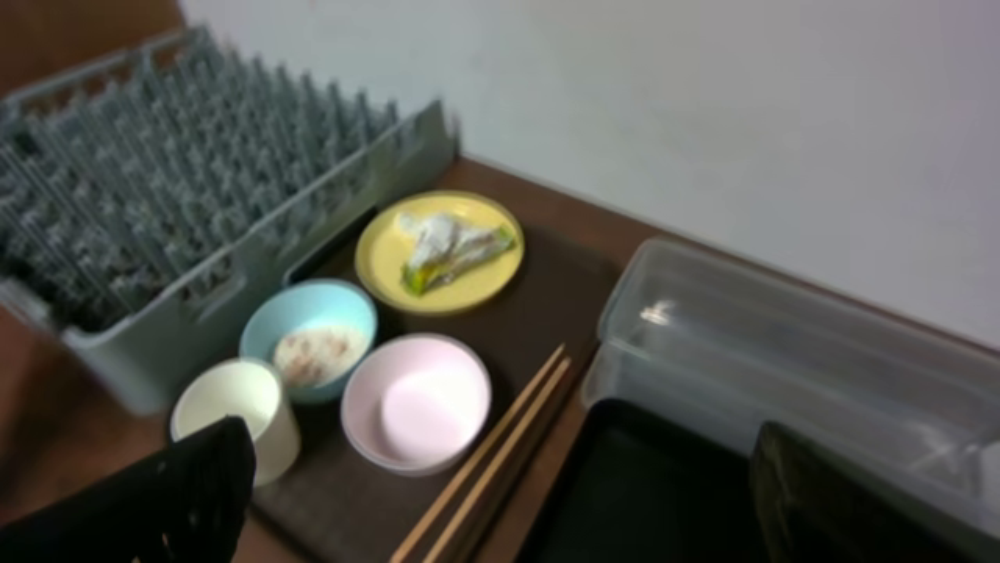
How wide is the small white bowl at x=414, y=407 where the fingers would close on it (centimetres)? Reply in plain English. The estimated width of the small white bowl at x=414, y=407 is 11.7 cm.
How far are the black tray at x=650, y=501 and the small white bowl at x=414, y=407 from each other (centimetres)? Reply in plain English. The Euclidean distance from the black tray at x=650, y=501 to the small white bowl at x=414, y=407 measures 21.2 cm.
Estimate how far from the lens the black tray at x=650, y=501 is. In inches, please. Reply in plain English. The camera is separated from the black tray at x=650, y=501 by 15.8 in.
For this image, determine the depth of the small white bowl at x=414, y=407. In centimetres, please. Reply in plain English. The small white bowl at x=414, y=407 sits 45.4 cm from the camera.
